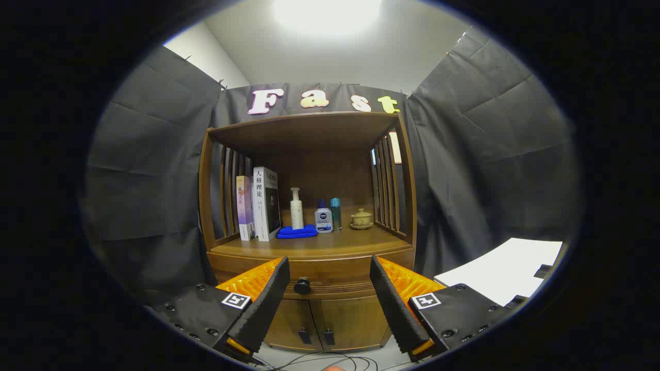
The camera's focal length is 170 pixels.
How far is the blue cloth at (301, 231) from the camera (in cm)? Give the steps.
Physical span ≈ 13.0 cm
Edge pixels: (277, 233), (316, 230)
Apparent span = √((316 - 277)² + (233 - 230)²) = 39 px
Depth = focal length × physical span / apparent span = 170 × 13.0 / 39 = 56.7 cm
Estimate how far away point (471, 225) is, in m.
0.71
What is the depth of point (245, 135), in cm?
44.5
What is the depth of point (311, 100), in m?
1.23
